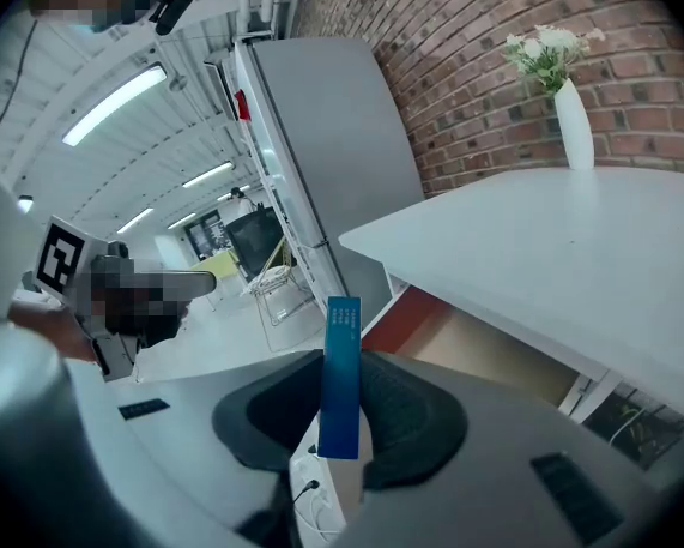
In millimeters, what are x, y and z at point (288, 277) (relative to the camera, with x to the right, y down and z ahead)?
(-385, 27, 1266)

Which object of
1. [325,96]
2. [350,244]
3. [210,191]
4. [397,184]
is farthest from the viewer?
[210,191]

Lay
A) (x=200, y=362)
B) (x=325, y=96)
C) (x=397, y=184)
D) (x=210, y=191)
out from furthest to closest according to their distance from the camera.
(x=210, y=191)
(x=200, y=362)
(x=397, y=184)
(x=325, y=96)

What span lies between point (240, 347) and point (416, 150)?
7.087 ft

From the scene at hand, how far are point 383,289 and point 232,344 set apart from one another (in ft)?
5.98

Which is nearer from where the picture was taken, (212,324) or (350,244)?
(350,244)

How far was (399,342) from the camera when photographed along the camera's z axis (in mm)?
368

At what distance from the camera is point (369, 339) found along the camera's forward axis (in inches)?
13.46

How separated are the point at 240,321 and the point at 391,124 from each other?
2.47 metres

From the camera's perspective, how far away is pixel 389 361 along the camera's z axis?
0.296 feet

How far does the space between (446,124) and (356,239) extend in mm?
684

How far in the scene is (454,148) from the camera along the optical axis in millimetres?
545

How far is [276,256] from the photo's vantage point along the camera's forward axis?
1.58m

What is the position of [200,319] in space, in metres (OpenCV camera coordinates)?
(-2.579, 0.857, 2.793)

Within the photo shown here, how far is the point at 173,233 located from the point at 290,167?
187.76 inches

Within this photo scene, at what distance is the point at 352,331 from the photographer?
0.347 feet

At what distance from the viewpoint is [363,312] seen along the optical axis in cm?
77.7

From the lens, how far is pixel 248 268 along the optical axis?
1.52m

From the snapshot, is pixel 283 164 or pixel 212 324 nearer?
pixel 283 164

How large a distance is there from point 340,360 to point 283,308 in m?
1.97

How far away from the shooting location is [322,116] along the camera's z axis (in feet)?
1.66

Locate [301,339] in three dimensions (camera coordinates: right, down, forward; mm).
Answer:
(-325, 530, 1396)

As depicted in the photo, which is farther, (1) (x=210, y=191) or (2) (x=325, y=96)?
(1) (x=210, y=191)
